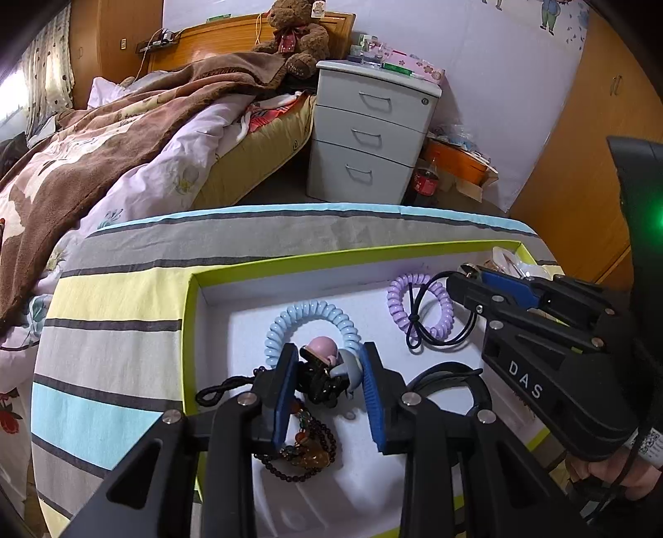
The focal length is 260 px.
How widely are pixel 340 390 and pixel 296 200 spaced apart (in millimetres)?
997

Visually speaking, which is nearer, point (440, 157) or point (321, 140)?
point (321, 140)

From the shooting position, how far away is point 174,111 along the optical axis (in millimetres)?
467

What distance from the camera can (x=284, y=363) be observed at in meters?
0.099

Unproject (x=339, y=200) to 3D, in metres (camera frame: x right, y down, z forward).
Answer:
(0.049, -0.344, 1.002)

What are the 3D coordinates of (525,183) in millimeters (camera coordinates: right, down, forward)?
(1033, -529, 955)

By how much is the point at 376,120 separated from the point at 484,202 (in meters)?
0.855

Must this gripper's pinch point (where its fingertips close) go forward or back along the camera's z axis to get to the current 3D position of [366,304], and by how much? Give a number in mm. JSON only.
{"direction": "forward", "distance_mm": 35}

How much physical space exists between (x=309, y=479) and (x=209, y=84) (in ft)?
3.011

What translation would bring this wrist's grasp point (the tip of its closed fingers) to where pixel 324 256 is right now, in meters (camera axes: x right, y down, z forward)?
(-0.002, -0.051, 0.017)

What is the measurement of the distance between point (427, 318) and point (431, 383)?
0.046 meters

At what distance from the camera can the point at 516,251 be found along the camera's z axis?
19.9cm

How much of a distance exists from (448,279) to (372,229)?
0.275ft

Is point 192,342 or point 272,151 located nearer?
point 192,342

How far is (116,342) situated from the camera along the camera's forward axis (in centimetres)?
12.4

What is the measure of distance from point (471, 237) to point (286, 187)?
0.957m

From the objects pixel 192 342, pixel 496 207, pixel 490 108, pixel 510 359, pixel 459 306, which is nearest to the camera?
pixel 510 359

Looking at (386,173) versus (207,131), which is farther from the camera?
(386,173)

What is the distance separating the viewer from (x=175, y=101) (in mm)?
493

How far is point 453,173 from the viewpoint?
0.923m

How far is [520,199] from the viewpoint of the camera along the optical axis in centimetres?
100.2

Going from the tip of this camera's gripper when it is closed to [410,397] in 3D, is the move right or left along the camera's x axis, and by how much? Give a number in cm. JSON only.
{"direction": "right", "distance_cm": 2.8}

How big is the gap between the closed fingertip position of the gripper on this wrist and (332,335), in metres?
0.020

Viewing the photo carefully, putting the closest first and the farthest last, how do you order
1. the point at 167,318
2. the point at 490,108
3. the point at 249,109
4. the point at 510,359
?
1. the point at 510,359
2. the point at 167,318
3. the point at 249,109
4. the point at 490,108

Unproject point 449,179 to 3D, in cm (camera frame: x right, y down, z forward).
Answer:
(51.6, -44.8, 93.0)

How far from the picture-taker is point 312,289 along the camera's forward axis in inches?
6.33

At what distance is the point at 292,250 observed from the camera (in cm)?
18.9
